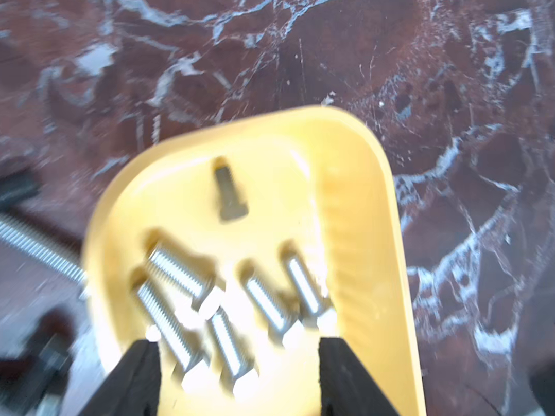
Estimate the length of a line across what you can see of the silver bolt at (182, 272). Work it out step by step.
Actual size ≈ 5.0 cm
Opposite edges: (155, 246), (218, 308)
Size in the image = sqrt((218 - 155)^2 + (308 - 246)^2) = 88 px
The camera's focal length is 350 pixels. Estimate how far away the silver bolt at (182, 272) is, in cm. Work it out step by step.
Distance = focal length * actual size / size in the image = 350 * 5.0 / 88 = 19.9 cm
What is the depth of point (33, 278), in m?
0.192
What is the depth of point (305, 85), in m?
0.249
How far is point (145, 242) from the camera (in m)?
0.209
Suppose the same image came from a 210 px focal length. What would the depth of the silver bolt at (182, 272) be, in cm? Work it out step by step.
Distance = focal length * actual size / size in the image = 210 * 5.0 / 88 = 11.9 cm
